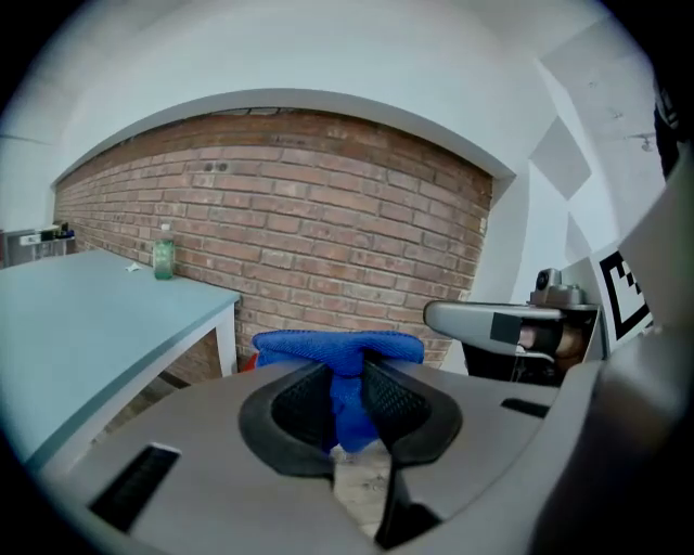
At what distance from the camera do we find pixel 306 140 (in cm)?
46.4

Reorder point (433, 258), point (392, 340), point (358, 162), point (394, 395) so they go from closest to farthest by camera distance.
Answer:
point (394, 395)
point (392, 340)
point (358, 162)
point (433, 258)

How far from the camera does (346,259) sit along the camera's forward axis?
0.56 metres

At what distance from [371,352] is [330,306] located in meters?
0.51

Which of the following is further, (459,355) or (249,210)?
(459,355)

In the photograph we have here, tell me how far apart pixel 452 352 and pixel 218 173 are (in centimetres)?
123.2

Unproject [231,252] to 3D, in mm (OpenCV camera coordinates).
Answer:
(-420, -87, 519)

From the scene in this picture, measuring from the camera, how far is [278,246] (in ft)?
1.74

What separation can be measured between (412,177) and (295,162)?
0.41 m

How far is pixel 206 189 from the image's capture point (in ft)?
1.51

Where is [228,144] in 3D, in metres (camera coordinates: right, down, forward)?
(-0.449, -0.496, 0.434)

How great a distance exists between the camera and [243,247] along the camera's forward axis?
520 millimetres

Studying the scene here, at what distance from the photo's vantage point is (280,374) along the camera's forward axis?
6.4 centimetres

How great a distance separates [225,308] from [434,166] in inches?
35.22

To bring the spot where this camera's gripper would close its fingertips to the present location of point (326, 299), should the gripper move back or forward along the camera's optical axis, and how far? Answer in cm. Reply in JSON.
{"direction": "forward", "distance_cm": 46.9}

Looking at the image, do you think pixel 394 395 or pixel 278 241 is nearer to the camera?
pixel 394 395

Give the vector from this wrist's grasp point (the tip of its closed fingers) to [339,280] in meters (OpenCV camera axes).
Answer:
(-0.035, -0.039, 0.460)

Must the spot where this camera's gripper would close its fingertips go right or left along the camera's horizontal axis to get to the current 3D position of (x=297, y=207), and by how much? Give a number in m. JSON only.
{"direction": "left", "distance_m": 0.174}

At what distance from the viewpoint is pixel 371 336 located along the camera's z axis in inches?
3.44

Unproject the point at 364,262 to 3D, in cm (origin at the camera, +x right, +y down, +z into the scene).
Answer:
(6.0, -4.6, 56.3)

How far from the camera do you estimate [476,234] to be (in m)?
0.57

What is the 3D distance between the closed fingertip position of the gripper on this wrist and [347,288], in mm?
467

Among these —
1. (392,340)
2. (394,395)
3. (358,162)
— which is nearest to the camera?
(394,395)

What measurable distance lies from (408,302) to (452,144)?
606mm

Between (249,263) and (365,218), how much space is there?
1.433 feet

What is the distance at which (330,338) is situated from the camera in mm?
94

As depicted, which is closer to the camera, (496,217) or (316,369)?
(316,369)
